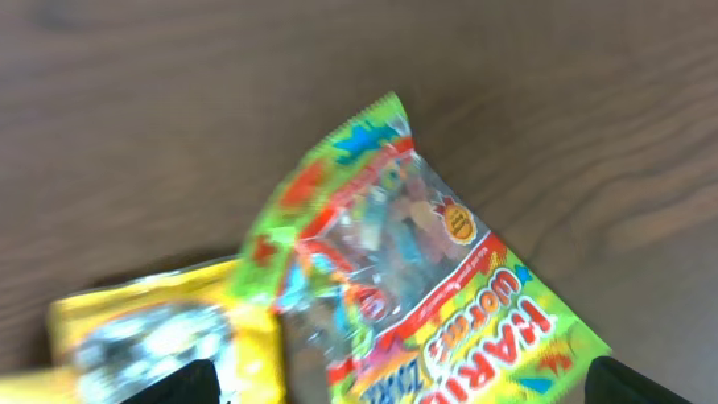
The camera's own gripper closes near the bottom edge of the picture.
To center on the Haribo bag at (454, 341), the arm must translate right.
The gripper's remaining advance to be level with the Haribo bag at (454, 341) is 11 cm.
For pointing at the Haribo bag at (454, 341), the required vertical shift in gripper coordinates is down.
